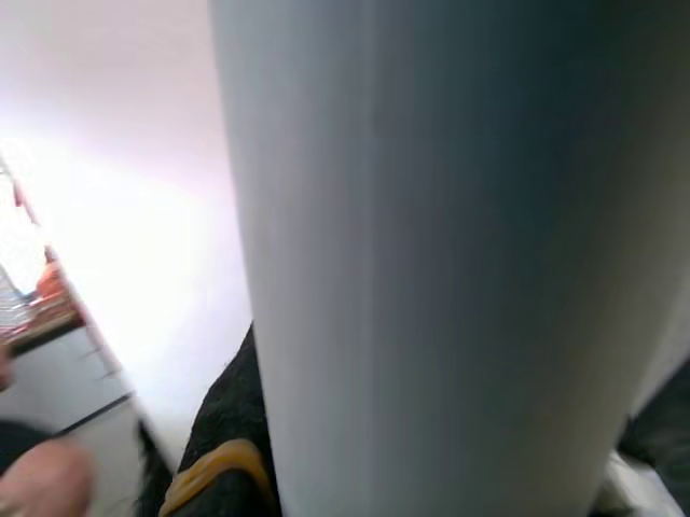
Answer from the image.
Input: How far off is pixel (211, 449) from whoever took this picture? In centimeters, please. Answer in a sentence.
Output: From the viewpoint of this photo, pixel (211, 449) is 6.2 centimeters away.
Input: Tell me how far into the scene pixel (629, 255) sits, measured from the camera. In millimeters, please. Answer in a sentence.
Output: Seen from the camera, pixel (629, 255) lies at a depth of 41 millimeters.
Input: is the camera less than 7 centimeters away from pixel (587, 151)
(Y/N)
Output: Y.
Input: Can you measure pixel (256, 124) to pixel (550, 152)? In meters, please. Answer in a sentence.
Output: The direct distance between pixel (256, 124) and pixel (550, 152) works out to 0.031 meters.
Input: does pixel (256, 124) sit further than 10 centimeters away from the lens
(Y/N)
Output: N.
